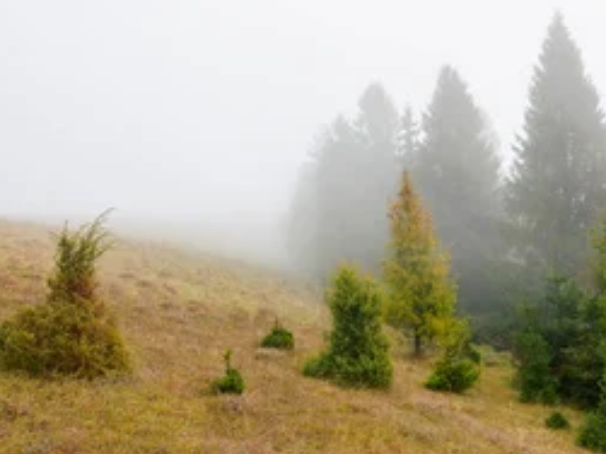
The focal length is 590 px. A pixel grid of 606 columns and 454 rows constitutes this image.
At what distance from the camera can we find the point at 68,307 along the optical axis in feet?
44.6

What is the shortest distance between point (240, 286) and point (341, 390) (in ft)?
62.1

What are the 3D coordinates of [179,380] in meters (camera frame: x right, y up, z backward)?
(-2.64, -3.56, -14.23)

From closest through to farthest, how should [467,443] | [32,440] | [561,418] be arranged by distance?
[32,440], [467,443], [561,418]

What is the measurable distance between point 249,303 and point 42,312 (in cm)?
1609

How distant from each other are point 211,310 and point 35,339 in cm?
1169

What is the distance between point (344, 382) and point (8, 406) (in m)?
8.33

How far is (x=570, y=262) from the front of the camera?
32.0 meters

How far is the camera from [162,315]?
872 inches

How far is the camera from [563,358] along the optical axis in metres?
20.8

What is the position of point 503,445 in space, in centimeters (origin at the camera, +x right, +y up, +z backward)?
(460, -502, -1262)

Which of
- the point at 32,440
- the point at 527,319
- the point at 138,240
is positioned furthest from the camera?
the point at 138,240

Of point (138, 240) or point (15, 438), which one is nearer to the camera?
point (15, 438)

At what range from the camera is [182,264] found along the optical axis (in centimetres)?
3751

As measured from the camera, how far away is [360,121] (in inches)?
2096

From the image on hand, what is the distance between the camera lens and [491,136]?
53.6 m

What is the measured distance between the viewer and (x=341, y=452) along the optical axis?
10870 mm

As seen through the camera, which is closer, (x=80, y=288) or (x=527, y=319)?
(x=80, y=288)

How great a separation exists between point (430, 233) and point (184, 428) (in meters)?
15.5

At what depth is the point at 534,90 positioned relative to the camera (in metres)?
35.9

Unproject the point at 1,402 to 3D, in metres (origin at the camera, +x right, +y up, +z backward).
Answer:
(-4.95, -3.03, -11.21)

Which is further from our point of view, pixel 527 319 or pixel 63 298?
pixel 527 319

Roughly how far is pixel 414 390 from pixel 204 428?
27.9ft
